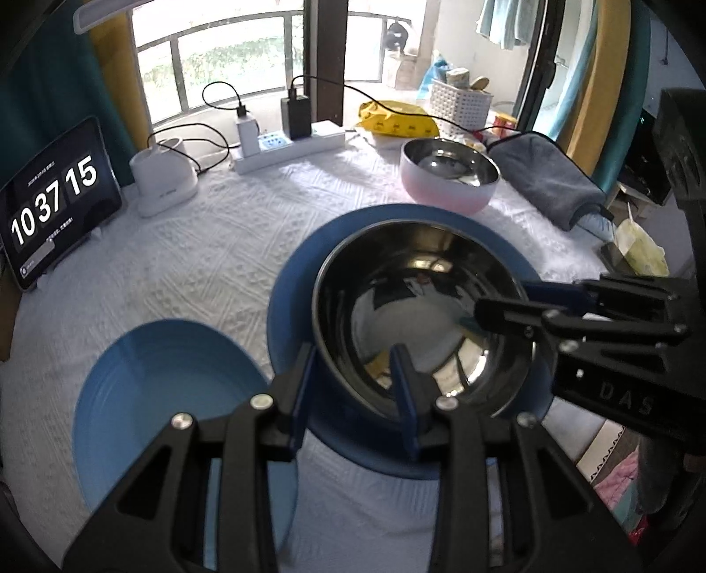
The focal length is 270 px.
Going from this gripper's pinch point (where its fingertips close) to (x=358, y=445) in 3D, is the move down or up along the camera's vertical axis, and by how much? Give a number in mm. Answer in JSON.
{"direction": "down", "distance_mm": 29}

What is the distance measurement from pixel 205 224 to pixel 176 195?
0.303 ft

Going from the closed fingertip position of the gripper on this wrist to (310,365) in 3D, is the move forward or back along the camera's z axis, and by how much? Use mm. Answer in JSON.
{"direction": "back", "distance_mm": 29}

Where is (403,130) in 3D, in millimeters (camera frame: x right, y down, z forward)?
(84, -252, 385)

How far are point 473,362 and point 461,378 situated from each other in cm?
1.2

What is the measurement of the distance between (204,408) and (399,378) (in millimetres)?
151

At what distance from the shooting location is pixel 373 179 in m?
0.347

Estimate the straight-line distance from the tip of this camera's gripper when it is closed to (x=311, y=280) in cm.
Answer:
4.5

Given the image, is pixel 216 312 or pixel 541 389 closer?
pixel 541 389

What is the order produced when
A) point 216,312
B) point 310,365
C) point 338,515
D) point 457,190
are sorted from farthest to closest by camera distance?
1. point 457,190
2. point 216,312
3. point 338,515
4. point 310,365

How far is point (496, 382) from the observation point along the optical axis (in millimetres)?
123

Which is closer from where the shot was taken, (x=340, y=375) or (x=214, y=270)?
(x=340, y=375)

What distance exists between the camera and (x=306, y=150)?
38.0 cm

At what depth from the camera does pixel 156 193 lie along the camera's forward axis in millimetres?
302

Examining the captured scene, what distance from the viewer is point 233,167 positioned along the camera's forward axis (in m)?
0.352

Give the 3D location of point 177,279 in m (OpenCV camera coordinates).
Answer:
(-0.177, -0.006, 0.234)

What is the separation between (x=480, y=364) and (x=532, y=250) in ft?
0.734

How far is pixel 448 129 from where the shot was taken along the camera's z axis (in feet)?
1.424

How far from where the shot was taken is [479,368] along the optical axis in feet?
0.456

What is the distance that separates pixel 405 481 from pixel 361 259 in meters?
0.151

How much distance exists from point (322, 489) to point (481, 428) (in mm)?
135

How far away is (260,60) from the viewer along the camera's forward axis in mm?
1263

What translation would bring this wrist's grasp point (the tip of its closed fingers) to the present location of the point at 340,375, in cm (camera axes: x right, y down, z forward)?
(-0.4, 0.1, -2.8)

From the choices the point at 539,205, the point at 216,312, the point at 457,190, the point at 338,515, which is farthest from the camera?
the point at 539,205

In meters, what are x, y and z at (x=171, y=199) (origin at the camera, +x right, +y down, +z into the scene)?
(-0.247, -0.117, 0.300)

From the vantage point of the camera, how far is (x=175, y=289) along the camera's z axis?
226mm

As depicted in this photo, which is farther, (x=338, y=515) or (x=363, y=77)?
(x=363, y=77)
